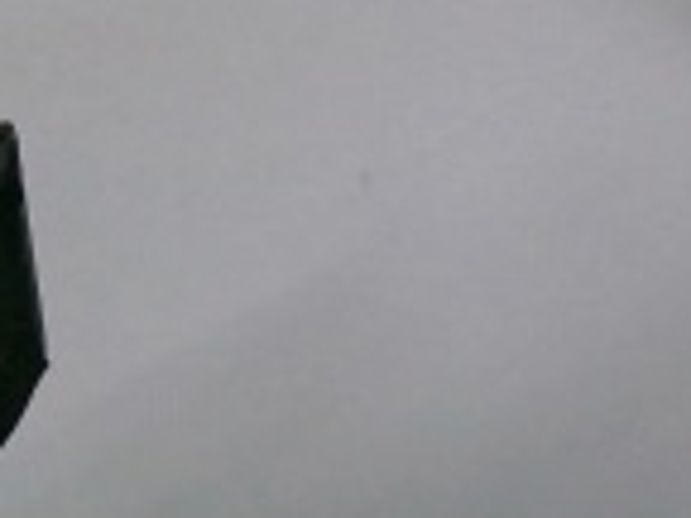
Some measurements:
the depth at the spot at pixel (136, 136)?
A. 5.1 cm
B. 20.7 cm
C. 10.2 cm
B
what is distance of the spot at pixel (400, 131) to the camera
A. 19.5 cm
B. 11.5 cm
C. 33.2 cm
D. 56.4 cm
A
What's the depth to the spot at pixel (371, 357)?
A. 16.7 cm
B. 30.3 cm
A
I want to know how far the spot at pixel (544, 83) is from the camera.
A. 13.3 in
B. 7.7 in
B
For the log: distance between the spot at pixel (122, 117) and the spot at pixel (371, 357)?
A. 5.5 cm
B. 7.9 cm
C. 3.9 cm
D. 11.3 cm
B
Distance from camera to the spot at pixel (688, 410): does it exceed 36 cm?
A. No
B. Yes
A
